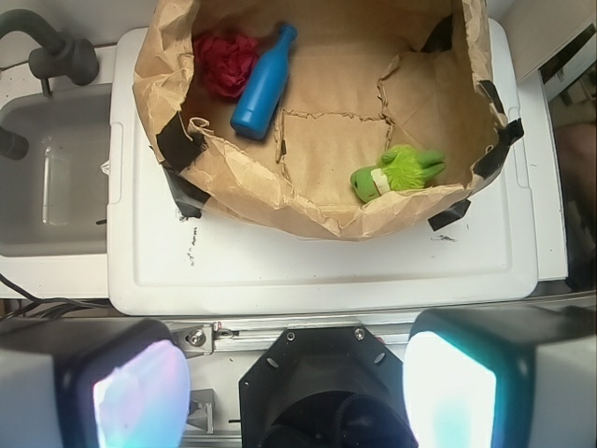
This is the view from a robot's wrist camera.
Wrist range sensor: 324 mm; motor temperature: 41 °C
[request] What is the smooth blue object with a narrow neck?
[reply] a blue bottle
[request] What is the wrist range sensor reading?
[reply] 324 mm
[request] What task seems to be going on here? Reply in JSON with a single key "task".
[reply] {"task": "picking up or sorting objects in a paper bin"}
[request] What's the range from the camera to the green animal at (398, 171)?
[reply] 0.264 m
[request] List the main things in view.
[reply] blue bottle, crumpled red item, green fuzzy toy, brown paper bin, black tape, white surface, sink, faucet, gripper
